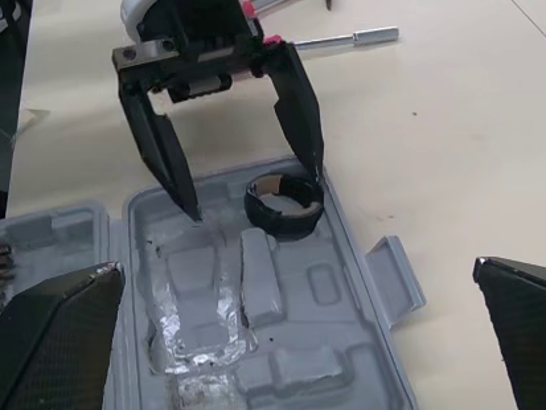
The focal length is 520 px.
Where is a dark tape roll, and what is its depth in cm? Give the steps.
Pixel: (287, 225)
Edge pixels: (244, 197), (322, 215)
Size in the image = √((322 - 244)² + (215 - 197)²) = 80 px
Physical size ≈ 4.4 cm
Depth = focal length × physical size / size in the image = 520 × 4.4 / 80 = 28.6 cm
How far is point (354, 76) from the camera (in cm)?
37.0
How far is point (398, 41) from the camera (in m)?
0.389
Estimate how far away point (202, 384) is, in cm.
24.2
